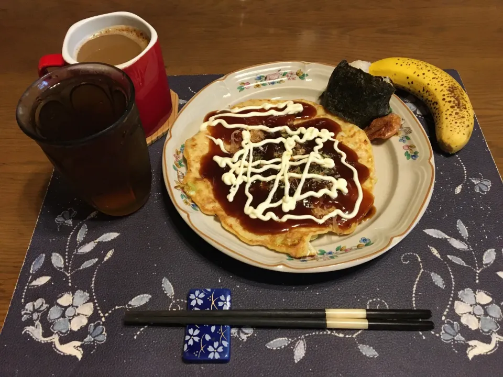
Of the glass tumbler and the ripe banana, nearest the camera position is the glass tumbler.
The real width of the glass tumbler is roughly 7.5 cm.
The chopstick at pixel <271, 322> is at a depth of 32.0 cm.
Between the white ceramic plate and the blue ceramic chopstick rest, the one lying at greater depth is the white ceramic plate.
